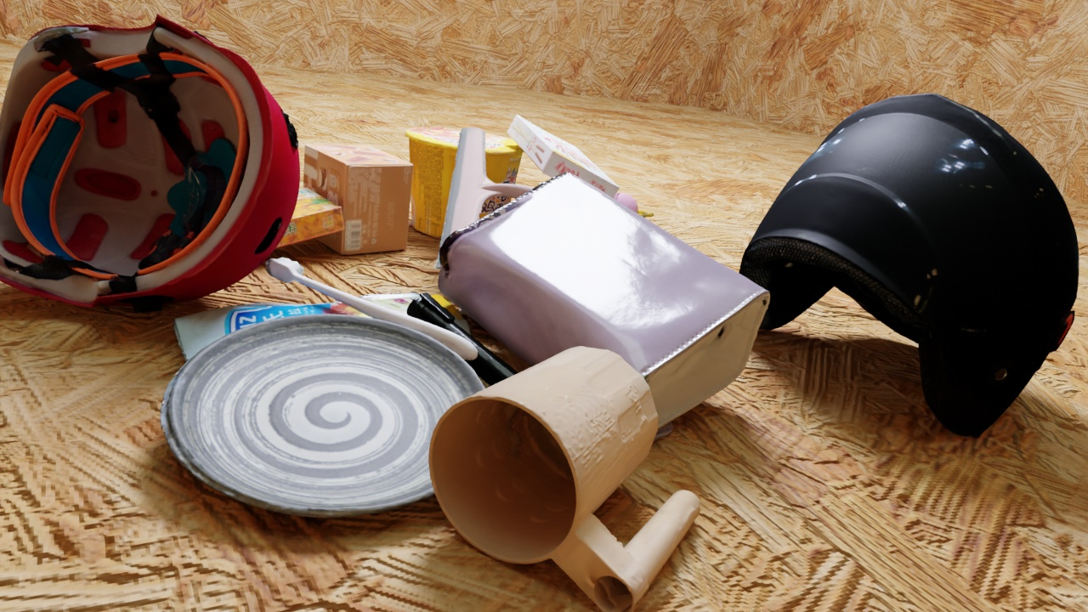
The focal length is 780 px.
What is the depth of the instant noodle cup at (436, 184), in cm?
90.4
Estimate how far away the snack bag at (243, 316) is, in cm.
54.7
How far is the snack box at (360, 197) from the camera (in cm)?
81.1
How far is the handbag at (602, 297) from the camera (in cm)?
56.0
